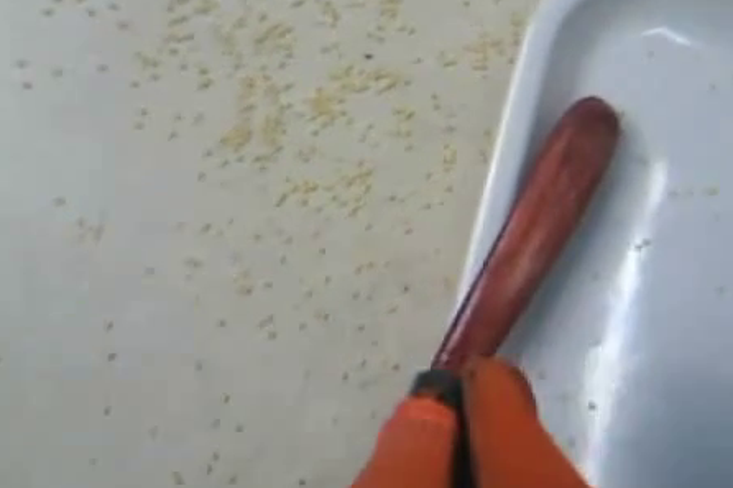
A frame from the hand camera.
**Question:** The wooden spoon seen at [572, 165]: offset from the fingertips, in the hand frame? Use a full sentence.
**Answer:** I can touch the wooden spoon seen at [572, 165] with my fingertips by moving 2.5 centimeters to the right, 2.2 centimeters up and 6.9 centimeters forward.

